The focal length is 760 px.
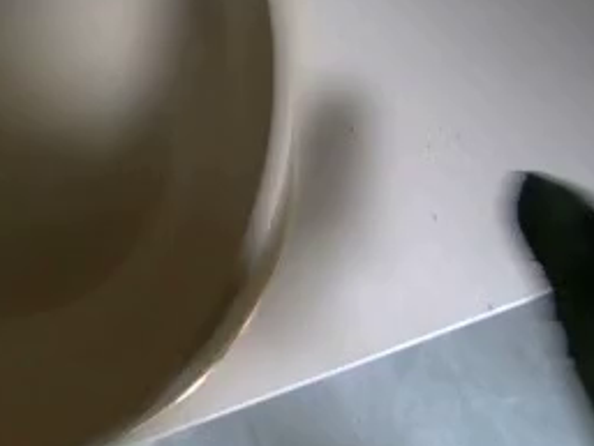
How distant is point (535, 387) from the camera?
22.70 inches

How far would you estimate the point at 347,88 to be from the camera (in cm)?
19.6

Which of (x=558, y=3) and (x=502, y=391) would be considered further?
(x=502, y=391)

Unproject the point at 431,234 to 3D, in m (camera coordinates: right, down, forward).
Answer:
(0.032, 0.003, 0.192)

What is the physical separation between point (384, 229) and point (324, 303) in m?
0.024

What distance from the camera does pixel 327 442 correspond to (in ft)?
1.922

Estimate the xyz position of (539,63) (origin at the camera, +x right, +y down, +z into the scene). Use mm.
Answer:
(58, -39, 192)

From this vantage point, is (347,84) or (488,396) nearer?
(347,84)

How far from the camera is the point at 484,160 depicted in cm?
19.2

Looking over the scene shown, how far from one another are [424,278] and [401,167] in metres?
0.028

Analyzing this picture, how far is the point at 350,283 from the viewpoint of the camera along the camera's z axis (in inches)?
7.59

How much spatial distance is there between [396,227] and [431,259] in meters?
0.011

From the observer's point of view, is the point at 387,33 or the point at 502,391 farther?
the point at 502,391

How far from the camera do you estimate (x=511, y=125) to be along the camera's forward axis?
192mm

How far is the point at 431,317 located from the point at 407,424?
1.362ft

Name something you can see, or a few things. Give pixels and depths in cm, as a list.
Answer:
- bare shelf (544, 70): 19.2 cm

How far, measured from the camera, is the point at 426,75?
0.195 metres

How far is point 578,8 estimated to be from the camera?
7.58 inches
